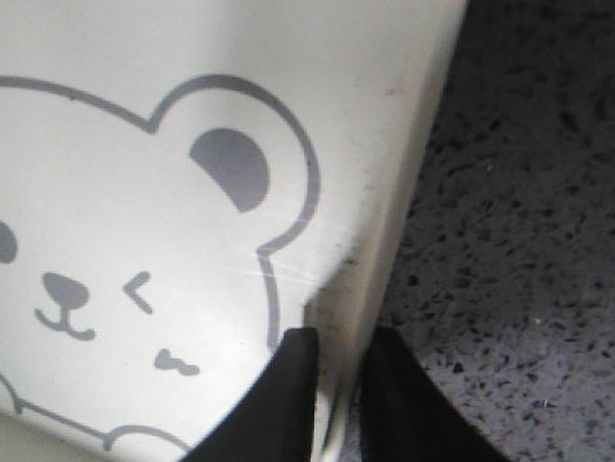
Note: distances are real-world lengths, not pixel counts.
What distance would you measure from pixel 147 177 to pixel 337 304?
49 millimetres

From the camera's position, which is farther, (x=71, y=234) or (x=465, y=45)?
(x=71, y=234)

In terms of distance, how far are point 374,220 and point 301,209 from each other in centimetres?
1.5

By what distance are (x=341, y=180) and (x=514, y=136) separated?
0.110ft

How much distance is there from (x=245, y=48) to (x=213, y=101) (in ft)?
0.042

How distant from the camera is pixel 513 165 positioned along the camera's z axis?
4.26 inches

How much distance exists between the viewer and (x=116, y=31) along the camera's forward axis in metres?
0.124

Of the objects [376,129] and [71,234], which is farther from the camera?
[71,234]

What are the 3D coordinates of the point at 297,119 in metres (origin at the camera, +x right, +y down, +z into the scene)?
(-0.002, -0.022, 0.119)

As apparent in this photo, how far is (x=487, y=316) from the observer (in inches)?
4.77

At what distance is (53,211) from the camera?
0.477 ft

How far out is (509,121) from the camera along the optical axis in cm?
10.6

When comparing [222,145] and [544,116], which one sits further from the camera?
[222,145]

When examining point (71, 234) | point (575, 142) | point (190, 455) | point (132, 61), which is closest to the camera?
point (190, 455)

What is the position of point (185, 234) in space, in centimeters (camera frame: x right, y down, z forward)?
(-2.7, 0.1, 13.6)

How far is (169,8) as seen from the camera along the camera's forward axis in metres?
0.119

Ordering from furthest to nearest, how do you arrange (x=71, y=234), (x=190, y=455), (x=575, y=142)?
1. (x=71, y=234)
2. (x=575, y=142)
3. (x=190, y=455)

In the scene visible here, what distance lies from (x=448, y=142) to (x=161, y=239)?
0.219ft

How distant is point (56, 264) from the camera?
0.151 m

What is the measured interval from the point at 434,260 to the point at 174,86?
63 millimetres

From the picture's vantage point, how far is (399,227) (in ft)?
0.395

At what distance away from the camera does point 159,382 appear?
154 mm

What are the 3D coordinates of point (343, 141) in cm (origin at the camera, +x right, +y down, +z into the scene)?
(0.7, -1.7, 11.7)
